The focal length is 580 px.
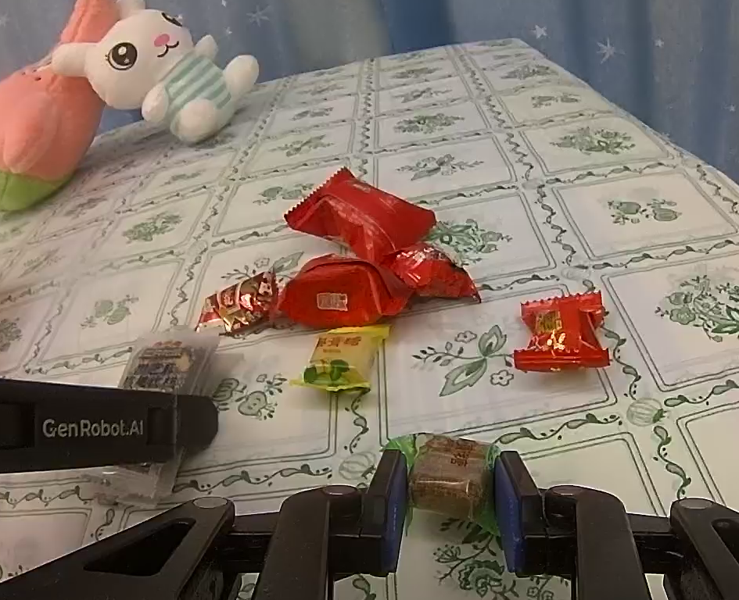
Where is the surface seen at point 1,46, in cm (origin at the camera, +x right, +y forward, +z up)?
(-68.1, 83.4, 45.7)

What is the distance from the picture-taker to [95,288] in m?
0.344

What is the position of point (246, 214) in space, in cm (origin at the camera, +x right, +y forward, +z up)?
(-7.9, 36.8, 5.5)

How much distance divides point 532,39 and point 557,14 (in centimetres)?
4.9

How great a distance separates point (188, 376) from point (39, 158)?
1.214 ft

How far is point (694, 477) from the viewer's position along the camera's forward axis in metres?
0.156

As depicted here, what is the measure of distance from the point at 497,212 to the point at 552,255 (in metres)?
0.051

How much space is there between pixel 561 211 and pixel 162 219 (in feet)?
0.883

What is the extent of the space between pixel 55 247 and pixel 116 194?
81 millimetres

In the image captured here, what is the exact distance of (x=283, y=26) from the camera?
749 millimetres

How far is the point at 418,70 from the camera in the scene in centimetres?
58.8

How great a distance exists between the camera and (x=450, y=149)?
384mm

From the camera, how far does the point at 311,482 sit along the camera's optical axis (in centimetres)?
19.5

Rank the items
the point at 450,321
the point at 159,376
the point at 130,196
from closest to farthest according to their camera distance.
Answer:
the point at 159,376
the point at 450,321
the point at 130,196

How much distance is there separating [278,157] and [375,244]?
0.624 ft

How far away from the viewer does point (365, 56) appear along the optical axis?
681 mm

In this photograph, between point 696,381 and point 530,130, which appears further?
point 530,130

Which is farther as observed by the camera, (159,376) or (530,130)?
(530,130)

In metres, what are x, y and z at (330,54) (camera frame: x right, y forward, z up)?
(-0.056, 0.696, 0.310)

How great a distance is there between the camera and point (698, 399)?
0.179 meters

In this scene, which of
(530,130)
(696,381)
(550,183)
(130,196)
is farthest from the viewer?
(130,196)

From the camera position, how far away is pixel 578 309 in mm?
207

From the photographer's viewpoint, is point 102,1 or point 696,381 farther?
point 102,1
